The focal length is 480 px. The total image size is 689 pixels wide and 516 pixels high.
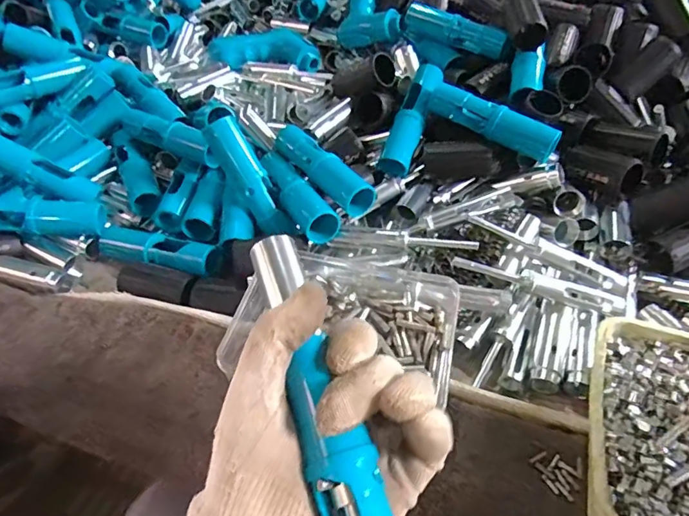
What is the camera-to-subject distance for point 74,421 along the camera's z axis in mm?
353

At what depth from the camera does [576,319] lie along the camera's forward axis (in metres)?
0.380

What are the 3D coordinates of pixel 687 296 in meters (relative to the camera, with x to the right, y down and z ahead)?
(0.272, 0.030, 0.385)

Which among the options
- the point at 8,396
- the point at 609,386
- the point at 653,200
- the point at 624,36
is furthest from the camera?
the point at 624,36

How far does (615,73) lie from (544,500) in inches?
16.87

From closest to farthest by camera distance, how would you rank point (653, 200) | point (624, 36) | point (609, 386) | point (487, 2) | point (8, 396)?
point (609, 386) → point (8, 396) → point (653, 200) → point (624, 36) → point (487, 2)

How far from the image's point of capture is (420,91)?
0.478m

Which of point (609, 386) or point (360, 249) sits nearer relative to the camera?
point (609, 386)

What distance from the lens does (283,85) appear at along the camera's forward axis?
1.846 ft

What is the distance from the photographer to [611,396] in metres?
0.293

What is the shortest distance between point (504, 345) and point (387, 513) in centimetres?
20.5

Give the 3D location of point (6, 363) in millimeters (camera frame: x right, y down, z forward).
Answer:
(-258, 81, 371)

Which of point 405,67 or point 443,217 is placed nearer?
point 443,217

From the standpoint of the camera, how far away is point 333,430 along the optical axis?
0.633ft

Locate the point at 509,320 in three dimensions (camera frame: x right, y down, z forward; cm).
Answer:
(12.7, 4.8, 37.2)

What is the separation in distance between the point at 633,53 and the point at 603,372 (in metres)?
0.366

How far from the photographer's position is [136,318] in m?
0.382

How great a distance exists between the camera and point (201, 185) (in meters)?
0.460

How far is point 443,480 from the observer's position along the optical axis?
307mm

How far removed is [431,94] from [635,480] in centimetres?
34.9

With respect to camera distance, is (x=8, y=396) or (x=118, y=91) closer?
(x=8, y=396)

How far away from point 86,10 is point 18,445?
33.70 inches

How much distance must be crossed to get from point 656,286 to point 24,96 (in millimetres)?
623
